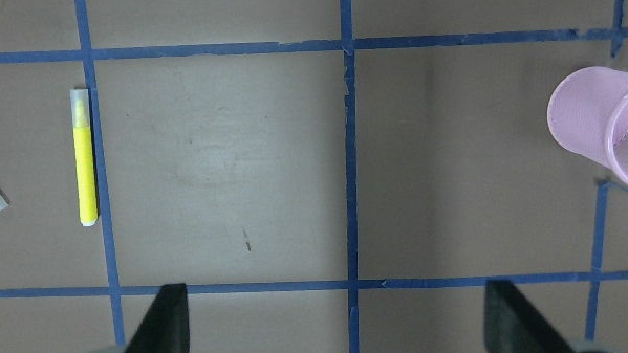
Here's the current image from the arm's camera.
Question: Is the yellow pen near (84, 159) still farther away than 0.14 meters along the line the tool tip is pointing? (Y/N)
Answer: Y

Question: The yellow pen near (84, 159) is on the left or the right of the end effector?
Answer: left

